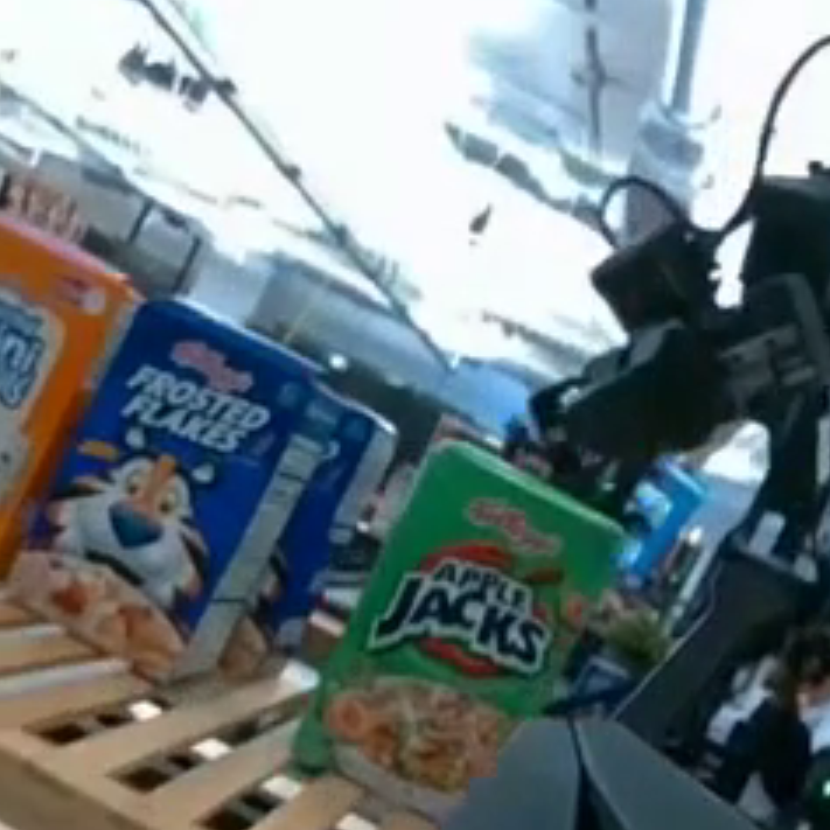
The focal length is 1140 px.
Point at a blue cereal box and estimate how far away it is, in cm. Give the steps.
Location: (194, 460)
Edge pixels: (120, 657), (260, 336)
Size in the image = √((260 - 120)² + (657 - 336)²) = 350 px
Actual size ≈ 12.8 cm
Depth = focal length · actual size / size in the image = 1140 · 12.8 / 350 = 41.7 cm
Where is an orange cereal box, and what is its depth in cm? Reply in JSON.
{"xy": [22, 309], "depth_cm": 41.8}
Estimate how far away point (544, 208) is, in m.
5.081
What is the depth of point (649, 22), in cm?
448.0
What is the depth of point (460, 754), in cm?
41.1
